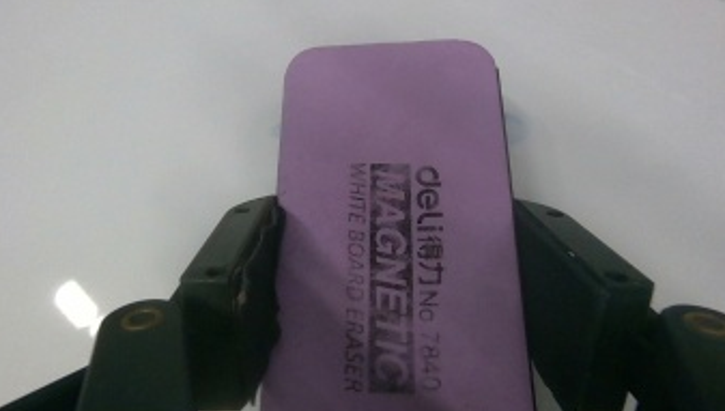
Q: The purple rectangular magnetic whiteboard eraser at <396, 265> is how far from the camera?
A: 9 cm
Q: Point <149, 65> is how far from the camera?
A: 15 cm
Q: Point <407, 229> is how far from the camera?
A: 9 cm
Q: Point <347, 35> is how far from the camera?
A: 15 cm
